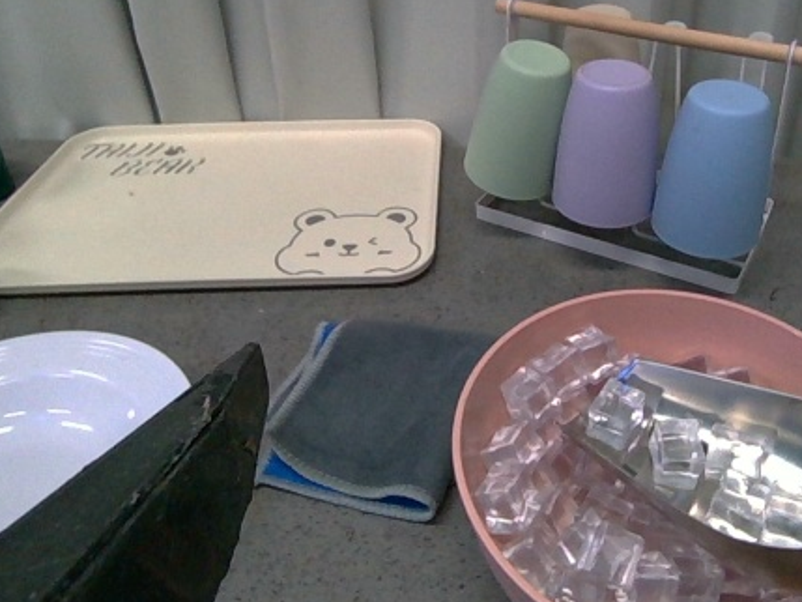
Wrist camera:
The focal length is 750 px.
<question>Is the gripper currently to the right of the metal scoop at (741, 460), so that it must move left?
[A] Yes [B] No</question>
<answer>B</answer>
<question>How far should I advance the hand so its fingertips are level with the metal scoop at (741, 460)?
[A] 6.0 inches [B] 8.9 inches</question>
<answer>A</answer>
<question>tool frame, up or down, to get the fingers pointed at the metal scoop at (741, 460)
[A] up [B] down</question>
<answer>B</answer>
